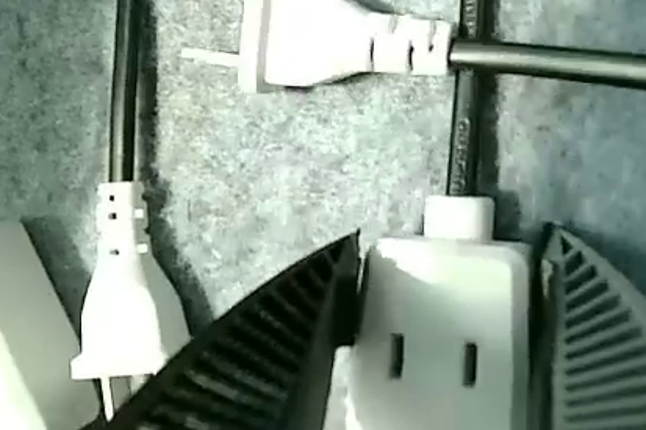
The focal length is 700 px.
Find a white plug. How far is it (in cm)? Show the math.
Pixel: (133, 326)
Opposite edges: (87, 294), (182, 309)
Size in pixels = √((182 − 87)² + (309 − 294)²) = 96 px
Physical size ≈ 2.3 cm
Distance from the camera = focal length × physical size ÷ size in pixels = 700 × 2.3 ÷ 96 = 16.8 cm
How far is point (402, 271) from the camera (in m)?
0.125
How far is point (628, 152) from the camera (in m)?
0.135
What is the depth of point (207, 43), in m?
0.168
